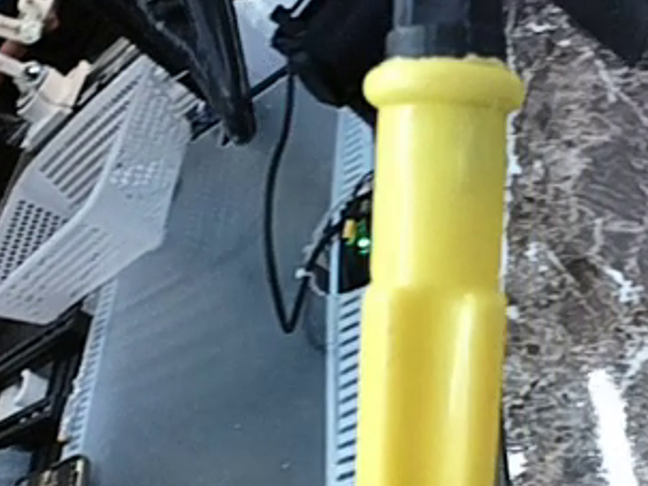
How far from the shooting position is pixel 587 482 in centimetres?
33.2

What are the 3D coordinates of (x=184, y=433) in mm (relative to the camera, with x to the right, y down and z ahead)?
(-115, 154, 579)

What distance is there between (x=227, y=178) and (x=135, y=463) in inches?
11.87

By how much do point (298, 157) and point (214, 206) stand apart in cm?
11.4

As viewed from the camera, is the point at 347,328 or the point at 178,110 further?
the point at 178,110

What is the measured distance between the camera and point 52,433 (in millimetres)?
732

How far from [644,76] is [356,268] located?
0.803 feet

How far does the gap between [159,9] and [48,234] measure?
861mm

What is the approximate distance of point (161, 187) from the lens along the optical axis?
0.803 meters

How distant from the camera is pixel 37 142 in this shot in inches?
52.09

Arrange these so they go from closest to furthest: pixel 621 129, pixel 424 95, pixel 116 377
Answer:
1. pixel 424 95
2. pixel 621 129
3. pixel 116 377

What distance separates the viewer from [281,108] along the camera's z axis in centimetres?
75.5

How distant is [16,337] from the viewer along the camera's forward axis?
959mm

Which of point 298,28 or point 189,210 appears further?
point 189,210

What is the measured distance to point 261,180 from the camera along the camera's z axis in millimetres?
701

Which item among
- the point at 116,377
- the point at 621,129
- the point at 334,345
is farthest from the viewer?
the point at 116,377

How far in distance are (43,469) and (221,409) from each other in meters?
0.268

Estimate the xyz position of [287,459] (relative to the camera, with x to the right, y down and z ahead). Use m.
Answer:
(-0.026, 0.146, 0.483)

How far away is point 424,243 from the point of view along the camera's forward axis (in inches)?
3.06

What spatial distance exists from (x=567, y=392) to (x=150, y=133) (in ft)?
1.894

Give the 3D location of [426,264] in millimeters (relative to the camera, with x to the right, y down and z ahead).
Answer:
(11, 2, 78)

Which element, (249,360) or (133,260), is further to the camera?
(133,260)

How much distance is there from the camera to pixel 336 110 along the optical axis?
0.676 m
